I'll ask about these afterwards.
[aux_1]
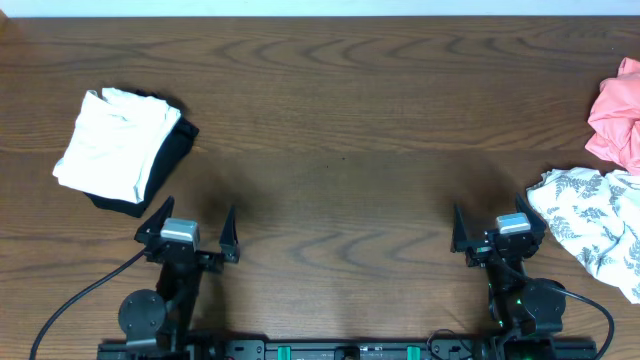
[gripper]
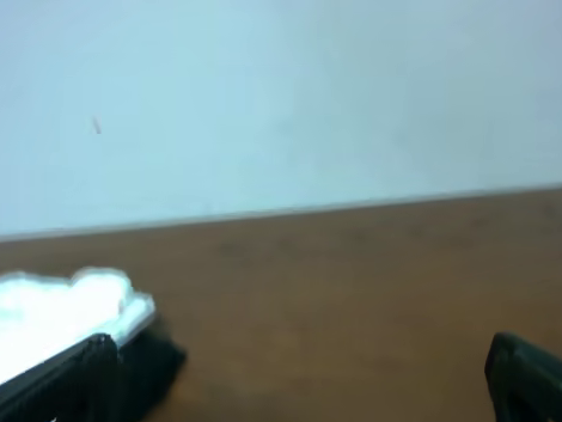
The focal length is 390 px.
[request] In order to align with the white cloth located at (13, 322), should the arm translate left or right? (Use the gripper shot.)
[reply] left
